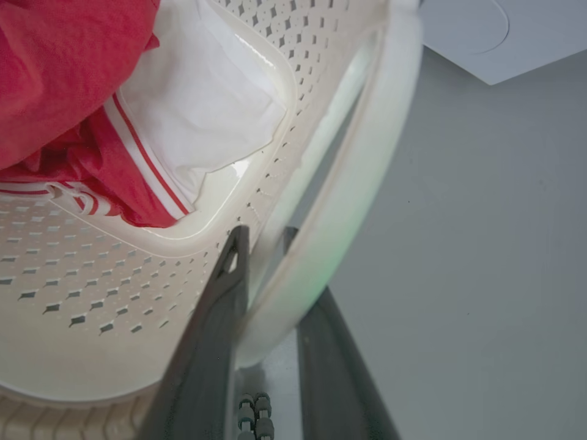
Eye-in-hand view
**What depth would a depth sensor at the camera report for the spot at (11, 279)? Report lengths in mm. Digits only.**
159

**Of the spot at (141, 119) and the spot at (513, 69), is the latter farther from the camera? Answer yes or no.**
Yes

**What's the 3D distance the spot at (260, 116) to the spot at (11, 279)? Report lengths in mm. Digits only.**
208

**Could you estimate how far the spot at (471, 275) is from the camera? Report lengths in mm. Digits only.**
473

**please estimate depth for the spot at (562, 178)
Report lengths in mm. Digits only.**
481

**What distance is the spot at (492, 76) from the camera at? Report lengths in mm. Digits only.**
408

